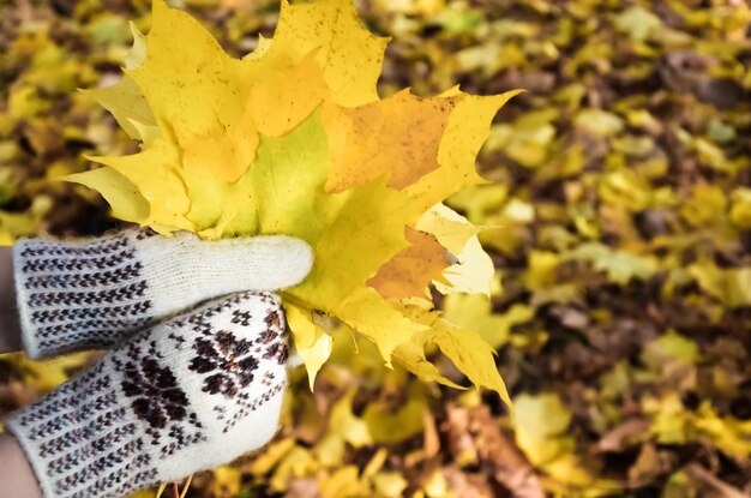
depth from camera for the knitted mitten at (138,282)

Approximately 75.5cm

